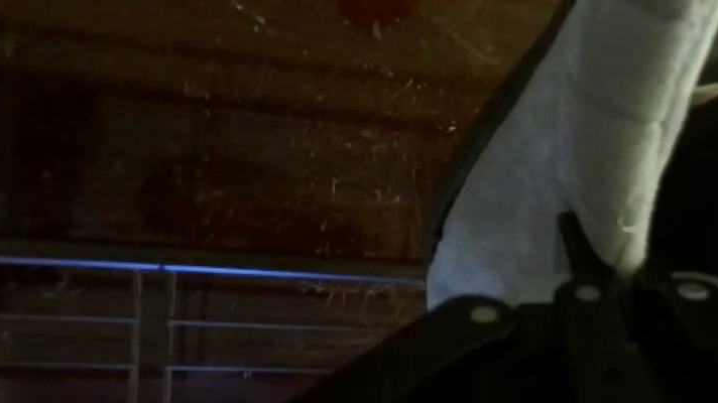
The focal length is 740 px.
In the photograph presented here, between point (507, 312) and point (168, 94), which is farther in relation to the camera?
point (168, 94)

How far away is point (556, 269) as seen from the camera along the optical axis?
0.520 ft

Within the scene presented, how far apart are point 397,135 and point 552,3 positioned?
5.78 inches

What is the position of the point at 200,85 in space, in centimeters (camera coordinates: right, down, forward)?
(-10.6, -8.0, 52.3)

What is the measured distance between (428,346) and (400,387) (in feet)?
0.034

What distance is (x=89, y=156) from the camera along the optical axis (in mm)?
541

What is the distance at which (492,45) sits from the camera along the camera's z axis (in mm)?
520

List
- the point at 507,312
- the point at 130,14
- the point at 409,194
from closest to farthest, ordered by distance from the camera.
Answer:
the point at 507,312 → the point at 130,14 → the point at 409,194

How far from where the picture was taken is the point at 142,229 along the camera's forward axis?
0.566m

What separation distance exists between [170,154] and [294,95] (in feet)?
0.316

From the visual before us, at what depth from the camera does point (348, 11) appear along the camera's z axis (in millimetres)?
505

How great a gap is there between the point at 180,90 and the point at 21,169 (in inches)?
4.73

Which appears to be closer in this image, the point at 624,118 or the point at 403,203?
the point at 624,118

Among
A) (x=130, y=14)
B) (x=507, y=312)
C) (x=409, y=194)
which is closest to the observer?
(x=507, y=312)

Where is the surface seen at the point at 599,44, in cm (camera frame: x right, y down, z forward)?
(4.2, -2.7, 12.3)

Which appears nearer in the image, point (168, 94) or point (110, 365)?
point (168, 94)

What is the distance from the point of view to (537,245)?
16.3 centimetres

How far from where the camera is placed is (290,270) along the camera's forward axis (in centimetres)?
42.5

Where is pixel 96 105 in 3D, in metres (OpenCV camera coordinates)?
(-0.173, -0.065, 0.525)

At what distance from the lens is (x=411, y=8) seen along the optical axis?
505 millimetres

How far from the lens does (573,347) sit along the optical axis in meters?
0.103

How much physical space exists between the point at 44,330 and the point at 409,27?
35.4cm

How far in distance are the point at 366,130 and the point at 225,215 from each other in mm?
122
